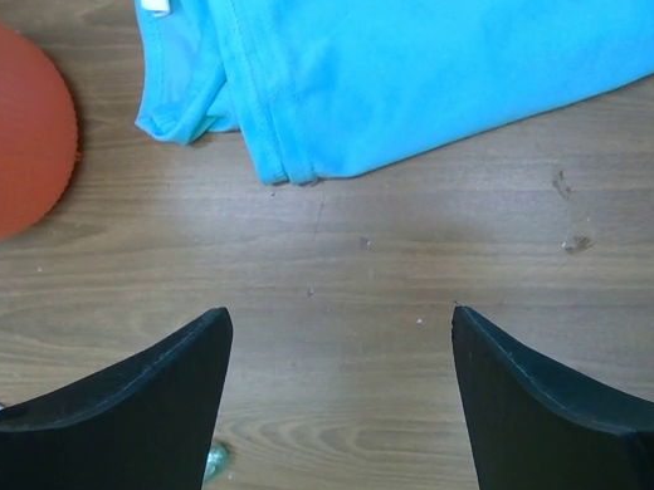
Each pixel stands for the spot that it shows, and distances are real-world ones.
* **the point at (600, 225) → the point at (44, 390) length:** 15.6 inches
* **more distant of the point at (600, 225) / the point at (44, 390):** The point at (44, 390)
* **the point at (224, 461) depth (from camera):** 13.1 inches
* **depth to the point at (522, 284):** 11.2 inches
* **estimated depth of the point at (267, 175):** 11.9 inches
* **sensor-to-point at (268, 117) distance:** 11.6 inches
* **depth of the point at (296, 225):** 12.5 inches
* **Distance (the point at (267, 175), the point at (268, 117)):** 1.3 inches
